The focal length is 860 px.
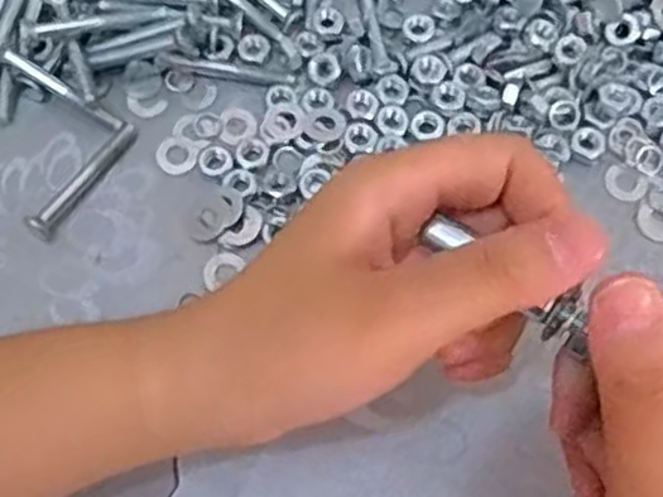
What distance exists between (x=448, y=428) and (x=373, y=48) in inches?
6.07

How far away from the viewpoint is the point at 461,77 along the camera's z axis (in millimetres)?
345

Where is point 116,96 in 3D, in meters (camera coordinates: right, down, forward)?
(-0.086, -0.061, 0.341)

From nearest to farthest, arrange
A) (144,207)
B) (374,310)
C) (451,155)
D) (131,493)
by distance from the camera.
(374,310), (451,155), (131,493), (144,207)

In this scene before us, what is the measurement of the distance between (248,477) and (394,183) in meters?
0.121

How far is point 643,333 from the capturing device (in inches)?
7.87

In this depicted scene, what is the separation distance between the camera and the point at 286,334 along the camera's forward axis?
0.203 metres

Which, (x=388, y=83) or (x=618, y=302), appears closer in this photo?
(x=618, y=302)

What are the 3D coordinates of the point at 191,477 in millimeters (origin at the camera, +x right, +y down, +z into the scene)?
(-46, 76, 284)

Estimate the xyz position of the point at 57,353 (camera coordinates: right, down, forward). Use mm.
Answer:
(-73, 28, 226)

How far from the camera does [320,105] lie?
1.114 feet

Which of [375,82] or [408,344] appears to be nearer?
[408,344]

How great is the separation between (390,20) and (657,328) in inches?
7.98

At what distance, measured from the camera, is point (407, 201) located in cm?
22.2

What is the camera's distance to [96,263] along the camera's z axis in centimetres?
31.4

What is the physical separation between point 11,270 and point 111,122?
70 millimetres

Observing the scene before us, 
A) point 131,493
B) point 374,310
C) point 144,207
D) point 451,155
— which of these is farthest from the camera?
point 144,207

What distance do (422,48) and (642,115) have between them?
9.1 centimetres

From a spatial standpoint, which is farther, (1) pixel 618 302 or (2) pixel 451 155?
(2) pixel 451 155

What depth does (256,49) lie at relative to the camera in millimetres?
351

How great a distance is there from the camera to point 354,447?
289mm

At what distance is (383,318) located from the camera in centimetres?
19.7

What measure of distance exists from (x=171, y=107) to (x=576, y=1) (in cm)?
17.1
